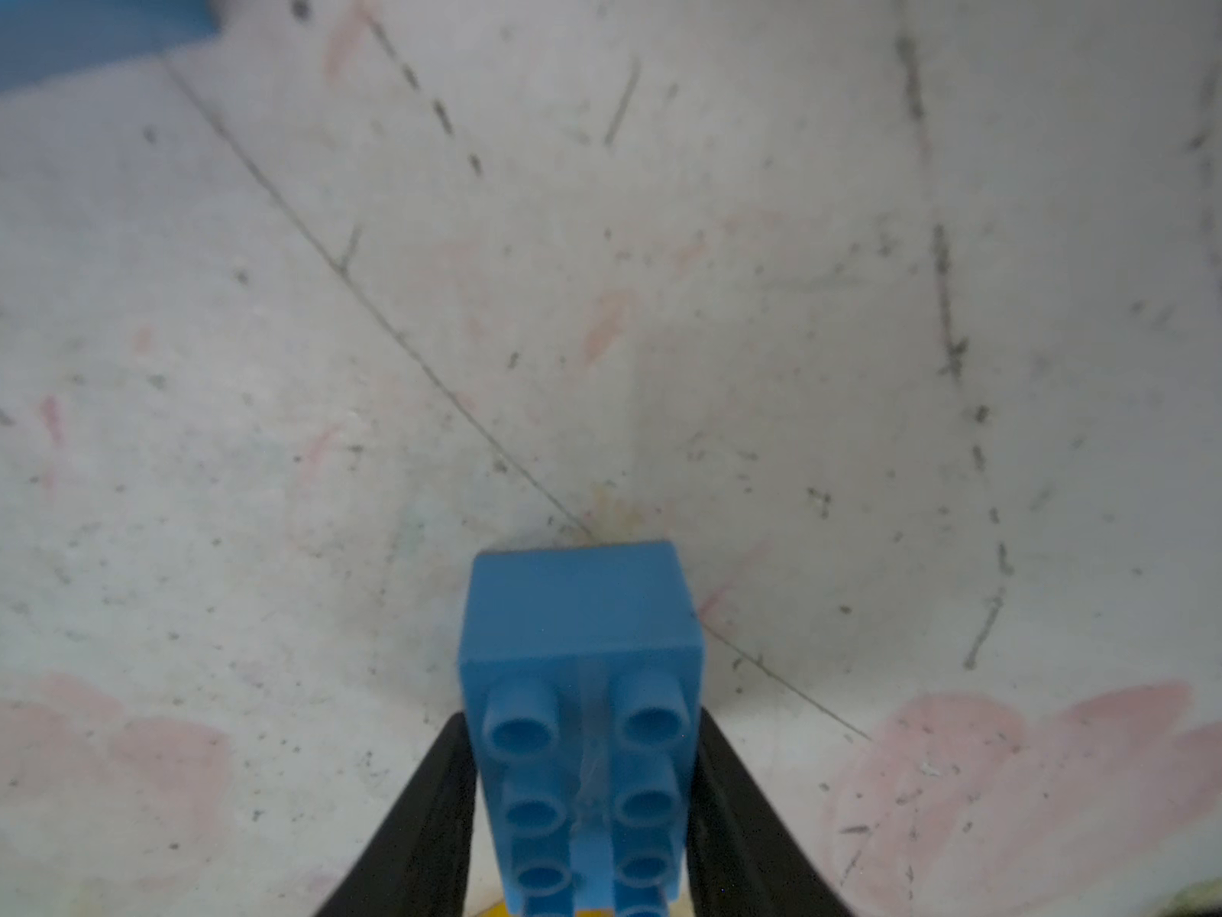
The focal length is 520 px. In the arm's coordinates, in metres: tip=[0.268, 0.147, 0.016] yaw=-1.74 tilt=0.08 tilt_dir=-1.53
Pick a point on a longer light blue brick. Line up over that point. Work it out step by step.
Longer light blue brick: at (583, 634)
Where the gripper would land: (575, 743)
Error right in the picture ≈ 0.000 m
Error up in the picture ≈ 0.036 m
Picture right, in the arm's axes = (cos(yaw), sin(yaw)) = (cos(-1.74), sin(-1.74)) = (-0.168, -0.986)
Picture up, in the arm's axes = (-sin(yaw), cos(yaw)) = (0.986, -0.168)
Move = error right · picture right + error up · picture up = 0.000 · (-0.168, -0.986) + 0.036 · (0.986, -0.168) = (0.035, -0.006) m
Goal = tip + move = (0.268, 0.147) + (0.035, -0.006) = (0.303, 0.141) m
Length of the move = √(0.035² + (-0.006)²) = 0.036 m
Lined up before the move (within 0.02 m)? 0.036 ≥ 0.02, so no
